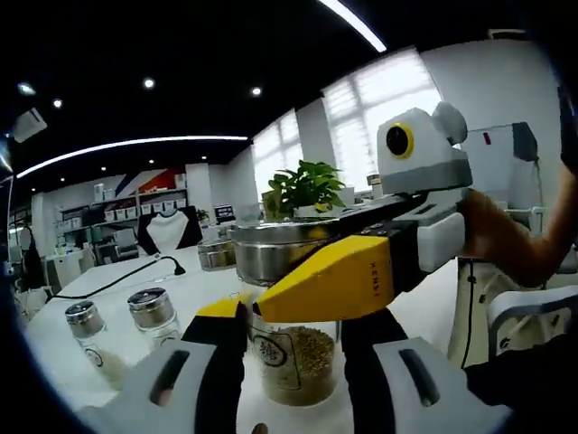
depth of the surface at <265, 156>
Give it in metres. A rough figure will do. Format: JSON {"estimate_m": 4.0}
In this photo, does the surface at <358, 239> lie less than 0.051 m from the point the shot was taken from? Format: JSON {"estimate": false}
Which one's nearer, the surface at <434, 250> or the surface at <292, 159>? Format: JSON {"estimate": "surface at <434, 250>"}
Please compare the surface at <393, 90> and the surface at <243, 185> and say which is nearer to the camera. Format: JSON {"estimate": "surface at <393, 90>"}
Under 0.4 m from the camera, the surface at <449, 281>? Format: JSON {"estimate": true}
